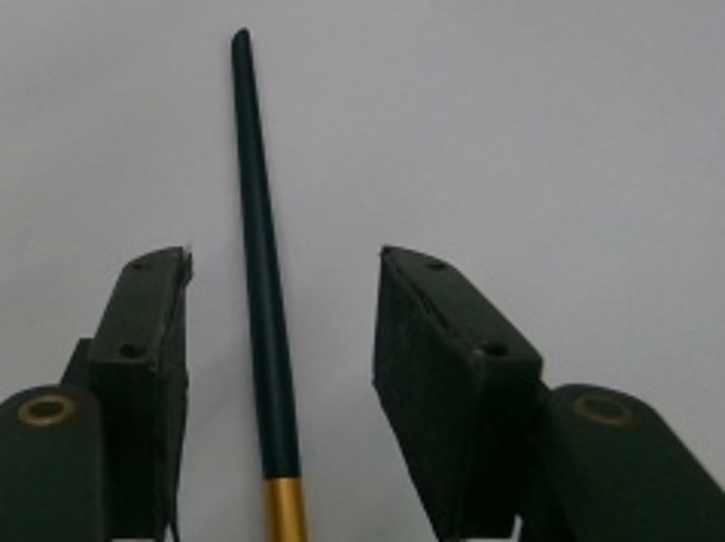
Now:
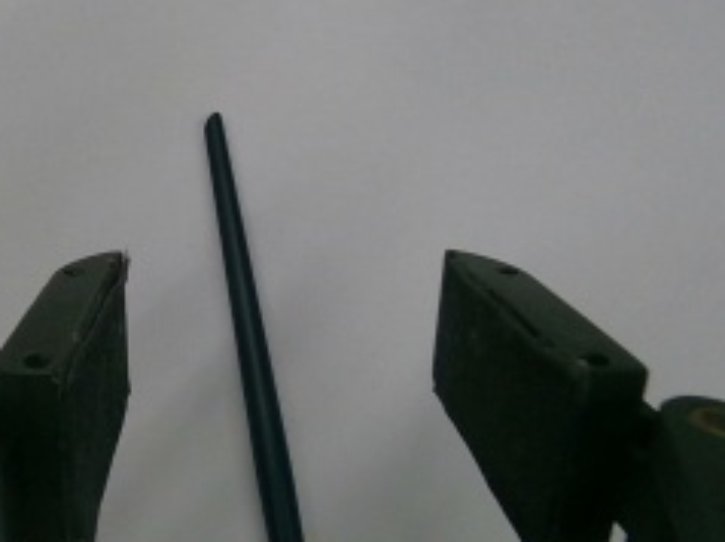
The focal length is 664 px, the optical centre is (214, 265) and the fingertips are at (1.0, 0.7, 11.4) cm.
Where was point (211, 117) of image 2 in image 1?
[239, 32]
